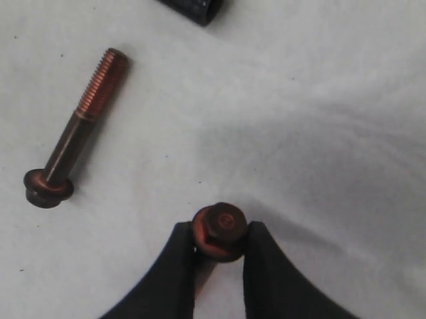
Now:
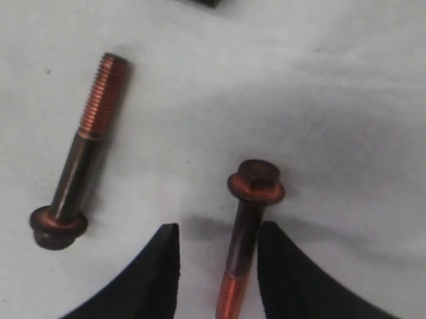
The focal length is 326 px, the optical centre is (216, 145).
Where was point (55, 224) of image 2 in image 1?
[45, 186]
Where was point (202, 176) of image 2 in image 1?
[176, 170]
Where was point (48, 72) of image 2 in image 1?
[61, 55]
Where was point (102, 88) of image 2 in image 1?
[102, 77]
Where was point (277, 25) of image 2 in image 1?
[260, 50]
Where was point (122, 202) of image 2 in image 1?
[105, 179]
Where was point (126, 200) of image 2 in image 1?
[109, 178]
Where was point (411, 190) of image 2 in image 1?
[362, 222]
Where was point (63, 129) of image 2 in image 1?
[66, 107]
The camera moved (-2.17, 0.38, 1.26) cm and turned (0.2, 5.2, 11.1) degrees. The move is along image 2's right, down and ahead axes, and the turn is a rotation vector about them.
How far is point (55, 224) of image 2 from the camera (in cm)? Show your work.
Same point in image 1: (45, 186)
Lens distortion: small
With the camera's turn undone = (45, 186) rotated by (-0.2, -5.2, -11.1) degrees = (17, 226)
Parallax in x = 17 - 55 = -38 px
Pixels from centre = 17 - 216 = -199 px
Depth = (focal length · move right - pixels from centre · move ahead) / parallax = (326 · (-2.17) - (-199) · 1.26) / (-38) = (-707.42 - (-250.74)) / (-38) = -456.68 / (-38) = 12.0 cm
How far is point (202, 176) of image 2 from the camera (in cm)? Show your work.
Same point in image 1: (176, 170)
Lens distortion: small
With the camera's turn undone = (176, 170) rotated by (-0.2, -5.2, -11.1) degrees = (152, 182)
Parallax in x = 152 - 202 = -50 px
Pixels from centre = 152 - 216 = -64 px
Depth = (focal length · move right - pixels from centre · move ahead) / parallax = (326 · (-2.17) - (-64) · 1.26) / (-50) = (-707.42 - (-80.64)) / (-50) = -626.78 / (-50) = 12.5 cm
